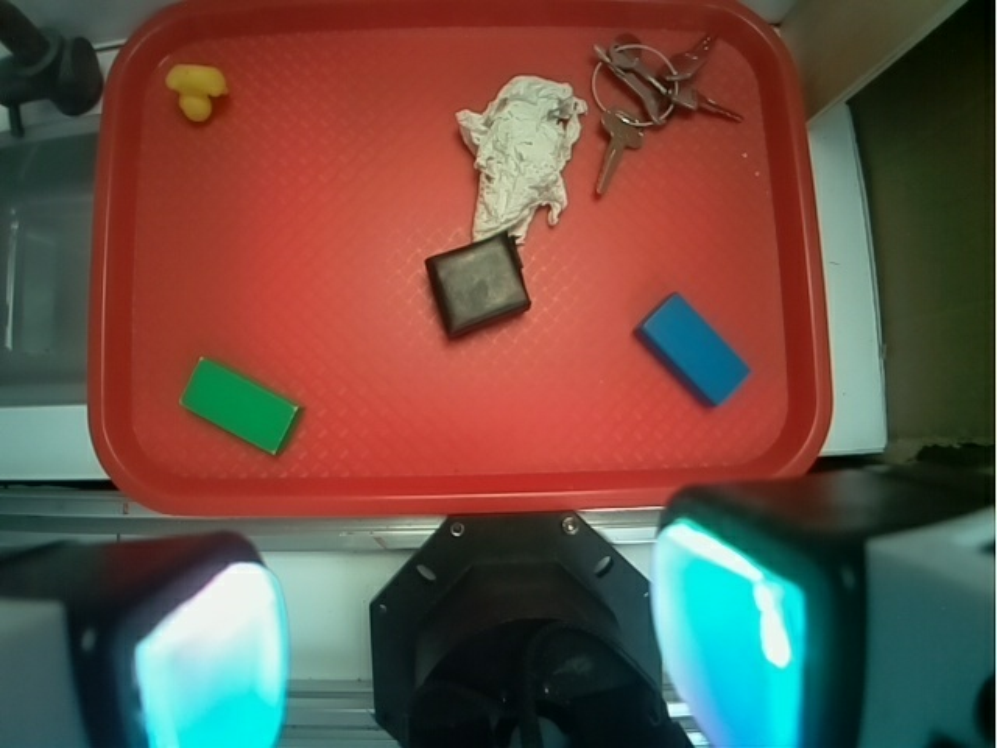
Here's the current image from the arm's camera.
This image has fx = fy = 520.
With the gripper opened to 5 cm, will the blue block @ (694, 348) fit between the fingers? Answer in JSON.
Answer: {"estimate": true}
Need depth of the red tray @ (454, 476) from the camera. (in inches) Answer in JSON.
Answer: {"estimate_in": 10.8}
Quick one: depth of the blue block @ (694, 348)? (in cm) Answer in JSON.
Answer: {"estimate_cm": 27.1}
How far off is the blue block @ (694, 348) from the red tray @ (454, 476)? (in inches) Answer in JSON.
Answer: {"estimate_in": 5.7}
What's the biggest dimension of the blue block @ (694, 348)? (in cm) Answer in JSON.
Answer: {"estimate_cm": 6.2}
